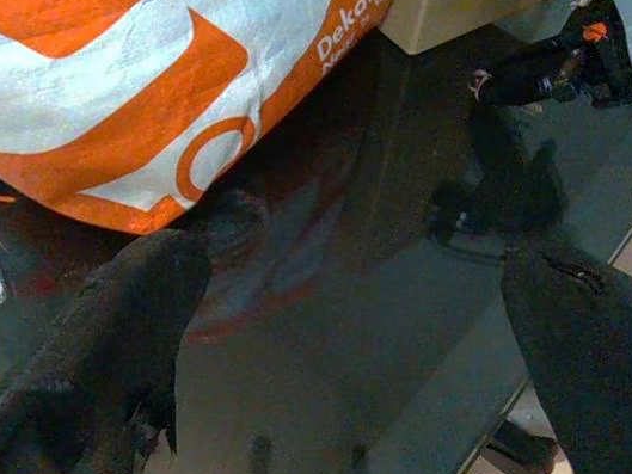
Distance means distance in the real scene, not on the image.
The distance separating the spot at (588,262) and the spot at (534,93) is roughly 25.3 cm.
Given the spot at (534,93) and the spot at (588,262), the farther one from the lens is the spot at (534,93).
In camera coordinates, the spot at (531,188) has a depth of 31.8 cm.
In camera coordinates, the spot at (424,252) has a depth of 29.1 cm.
